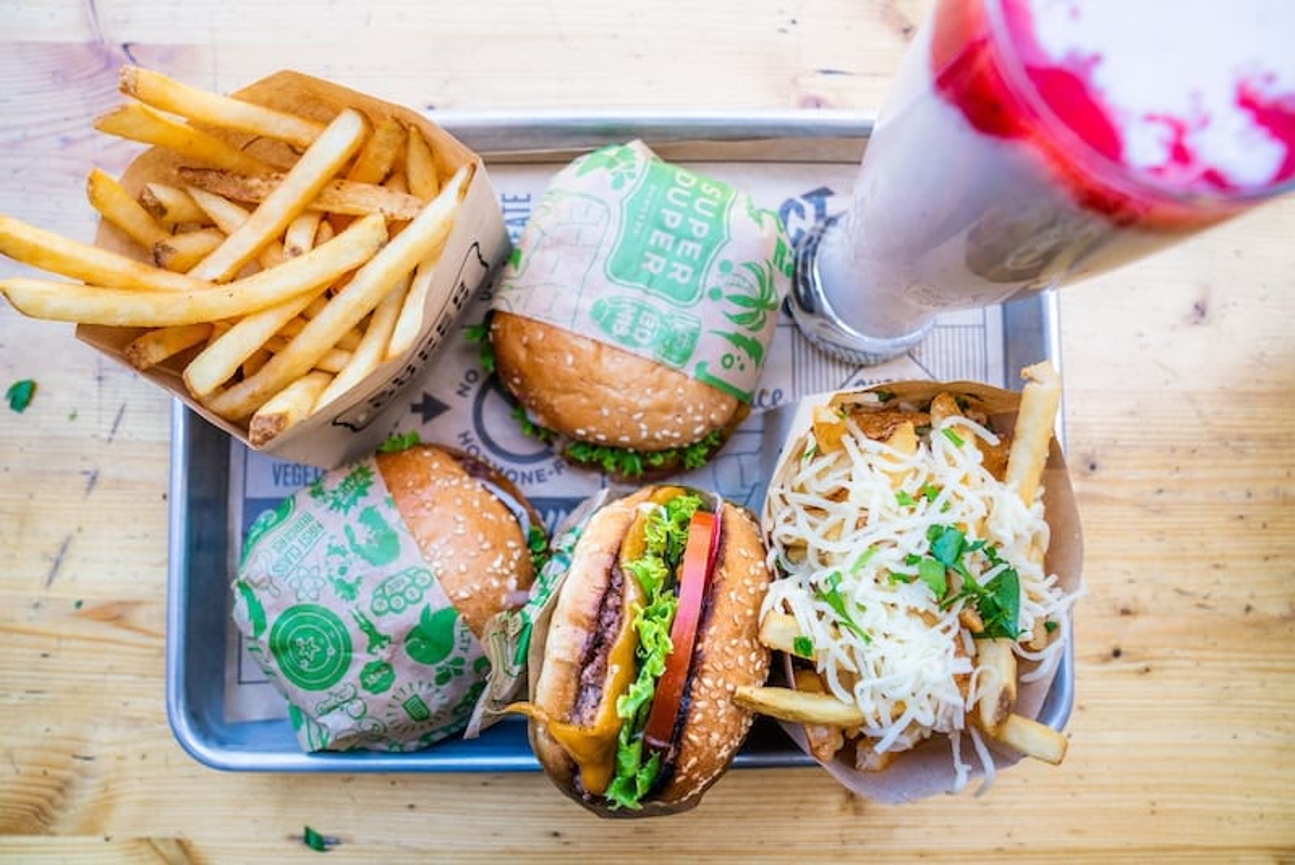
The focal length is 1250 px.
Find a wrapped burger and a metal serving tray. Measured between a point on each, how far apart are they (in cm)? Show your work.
Wrapped burger: pixel (638, 313), depth ≈ 43.3 cm
Metal serving tray: pixel (219, 520), depth ≈ 47.1 cm
Offset in the image plane ≈ 17.5 cm
Depth offset = 47.1 − 43.3 = 3.8 cm
Distance = √(offset in the image plane² + depth offset²) = √(17.5² + 3.8²) = 17.9 cm
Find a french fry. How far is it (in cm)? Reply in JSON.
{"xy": [347, 302], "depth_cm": 38.7}
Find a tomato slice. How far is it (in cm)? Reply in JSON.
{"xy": [683, 627], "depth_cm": 38.1}
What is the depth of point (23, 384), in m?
0.48
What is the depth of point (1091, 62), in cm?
28.4
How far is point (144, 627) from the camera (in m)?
0.48
